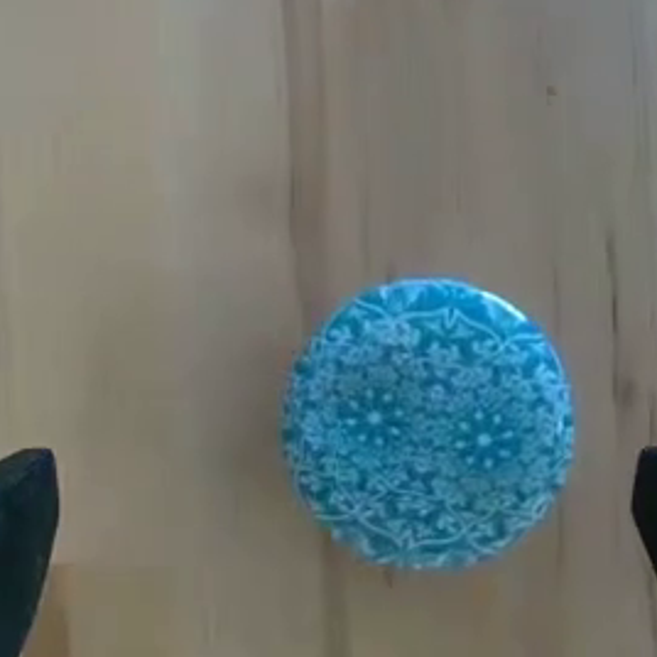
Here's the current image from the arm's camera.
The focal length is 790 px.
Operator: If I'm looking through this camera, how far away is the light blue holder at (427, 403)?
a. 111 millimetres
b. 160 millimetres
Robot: b
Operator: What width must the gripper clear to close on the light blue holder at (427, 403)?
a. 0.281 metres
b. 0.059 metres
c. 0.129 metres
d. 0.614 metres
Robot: b
